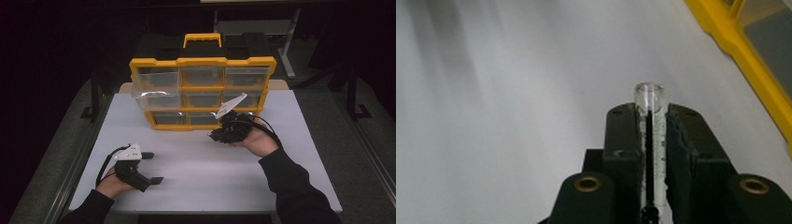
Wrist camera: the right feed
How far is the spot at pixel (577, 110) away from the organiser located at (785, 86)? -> It's about 5.8 in.
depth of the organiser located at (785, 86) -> Approximately 8.5 in.
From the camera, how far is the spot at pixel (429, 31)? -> It's about 11.6 in away.
